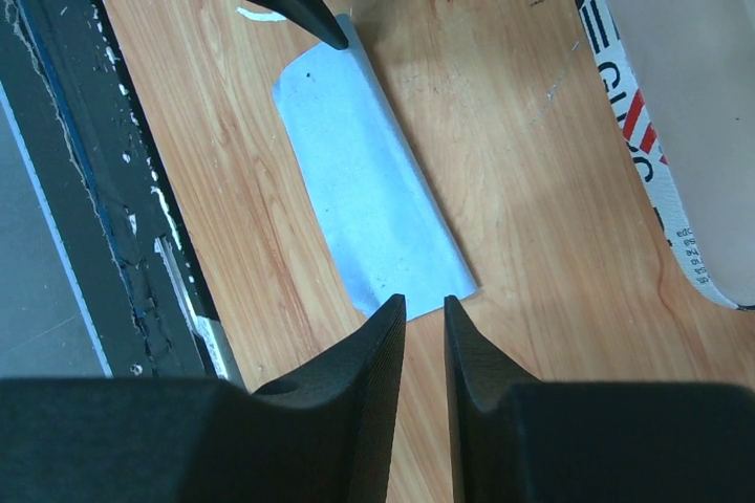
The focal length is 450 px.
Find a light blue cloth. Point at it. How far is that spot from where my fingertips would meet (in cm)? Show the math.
Where the fingertips would meet: pixel (422, 308), depth ≈ 14.9 cm
Light blue cloth: pixel (387, 235), depth ≈ 22.4 cm
Ahead = object depth - fingertip depth = 22.4 - 14.9 = 7.5 cm
Right of the fingertips ≈ -2.1 cm
Down from the fingertips ≈ -2.6 cm
Straight-line distance = sqrt(ahead^2 + right^2 + down^2) = sqrt(7.5^2 + (-2.1)^2 + (-2.6)^2) = 8.2 cm
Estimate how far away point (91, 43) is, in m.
0.291
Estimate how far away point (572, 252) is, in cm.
19.2
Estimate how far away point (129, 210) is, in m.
0.303
